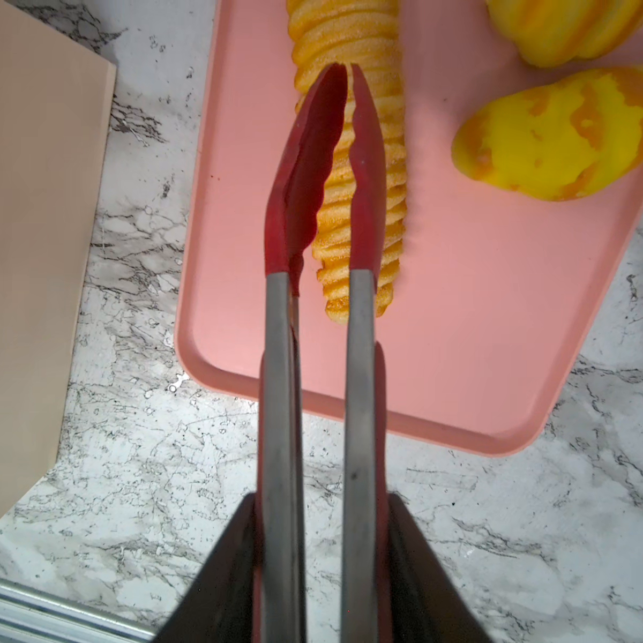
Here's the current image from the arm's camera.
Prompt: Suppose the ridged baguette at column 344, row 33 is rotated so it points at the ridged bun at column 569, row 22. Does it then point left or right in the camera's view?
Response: right

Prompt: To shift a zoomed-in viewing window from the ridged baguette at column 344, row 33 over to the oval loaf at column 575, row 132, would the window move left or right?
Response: right

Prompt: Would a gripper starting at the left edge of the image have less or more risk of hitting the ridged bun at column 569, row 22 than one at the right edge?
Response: less

